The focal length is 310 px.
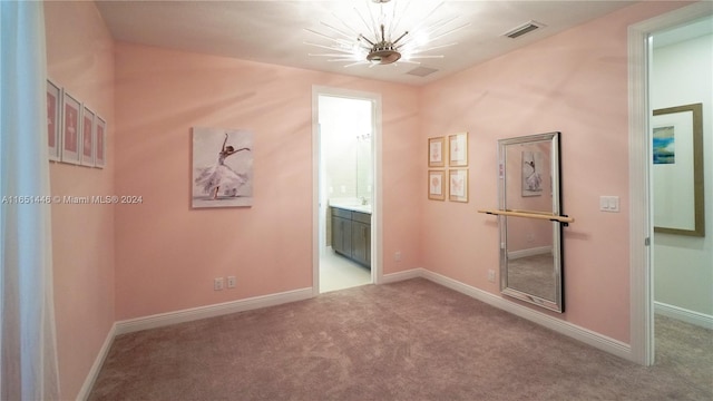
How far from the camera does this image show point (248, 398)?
204cm

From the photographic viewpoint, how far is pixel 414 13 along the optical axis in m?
2.51

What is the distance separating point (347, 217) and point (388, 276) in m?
1.51

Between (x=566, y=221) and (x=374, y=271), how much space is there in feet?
7.62

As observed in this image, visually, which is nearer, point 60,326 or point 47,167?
point 47,167

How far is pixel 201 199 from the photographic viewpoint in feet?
10.5

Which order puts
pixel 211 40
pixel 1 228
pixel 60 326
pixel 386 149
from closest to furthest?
pixel 1 228, pixel 60 326, pixel 211 40, pixel 386 149

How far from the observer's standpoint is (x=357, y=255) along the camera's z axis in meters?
5.14

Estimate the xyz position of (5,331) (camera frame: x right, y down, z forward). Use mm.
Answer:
(-1245, 464, 1113)

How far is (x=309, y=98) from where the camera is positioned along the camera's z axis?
147 inches

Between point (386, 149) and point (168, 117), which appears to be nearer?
point (168, 117)

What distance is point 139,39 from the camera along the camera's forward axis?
9.36 feet

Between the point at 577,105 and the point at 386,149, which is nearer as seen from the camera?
the point at 577,105

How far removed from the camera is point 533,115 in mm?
3084

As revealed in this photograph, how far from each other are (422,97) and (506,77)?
1326 mm

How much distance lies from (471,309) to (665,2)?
299cm

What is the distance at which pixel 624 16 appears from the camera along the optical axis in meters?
2.42

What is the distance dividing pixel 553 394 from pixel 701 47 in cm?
344

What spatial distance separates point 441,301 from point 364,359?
1.48m

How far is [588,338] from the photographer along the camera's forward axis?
8.75ft

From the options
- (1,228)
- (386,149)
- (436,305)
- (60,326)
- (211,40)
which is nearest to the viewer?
(1,228)

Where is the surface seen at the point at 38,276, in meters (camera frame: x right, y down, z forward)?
(-1.18, 0.28, 1.16)

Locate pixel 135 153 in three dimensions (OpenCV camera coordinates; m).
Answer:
(-2.08, -0.44, 2.95)
